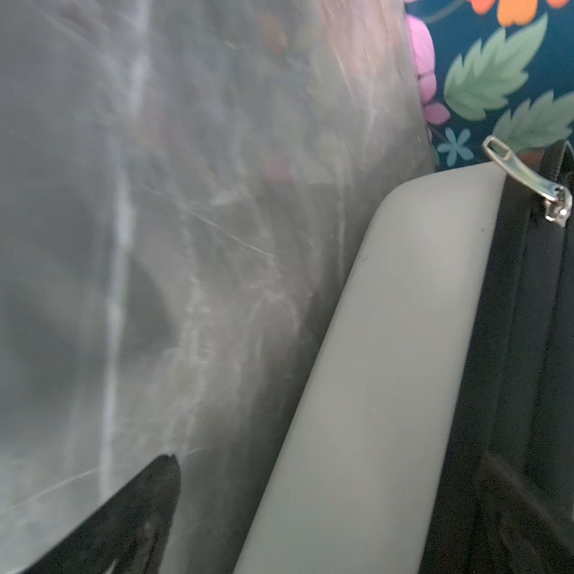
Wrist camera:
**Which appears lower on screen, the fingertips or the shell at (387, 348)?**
The fingertips are lower in the image.

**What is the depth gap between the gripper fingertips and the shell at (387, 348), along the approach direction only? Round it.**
The shell at (387, 348): 5 centimetres.

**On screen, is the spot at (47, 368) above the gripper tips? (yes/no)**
Yes.

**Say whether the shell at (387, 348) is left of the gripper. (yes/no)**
no

